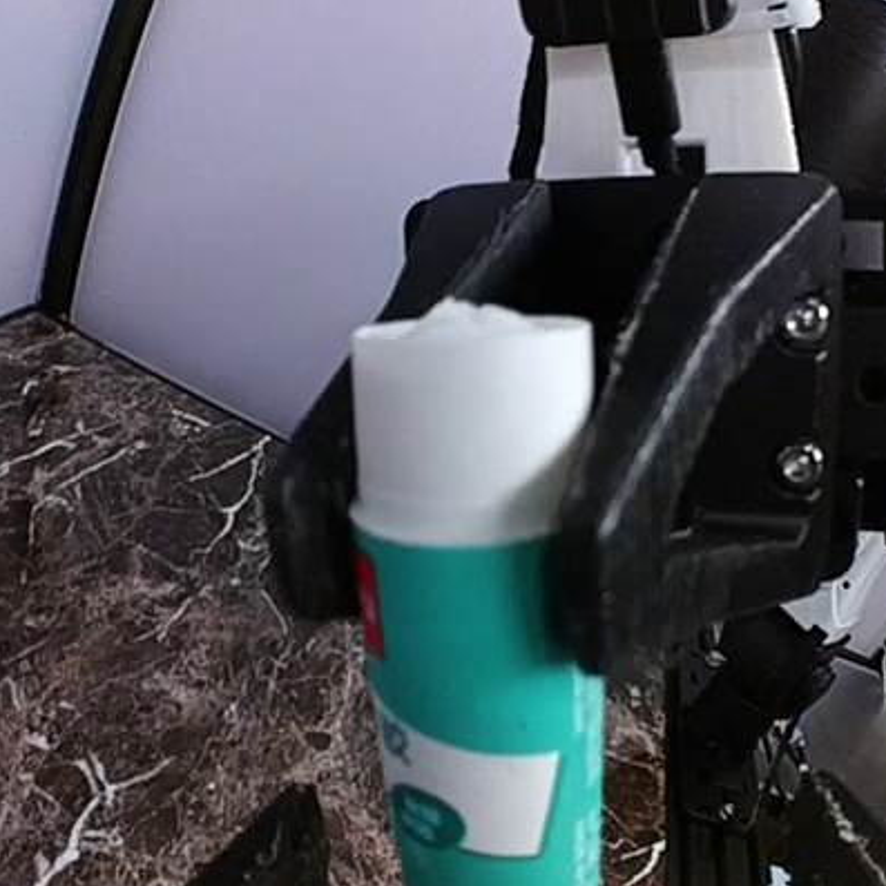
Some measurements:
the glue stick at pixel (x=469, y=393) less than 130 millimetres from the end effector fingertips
Yes.
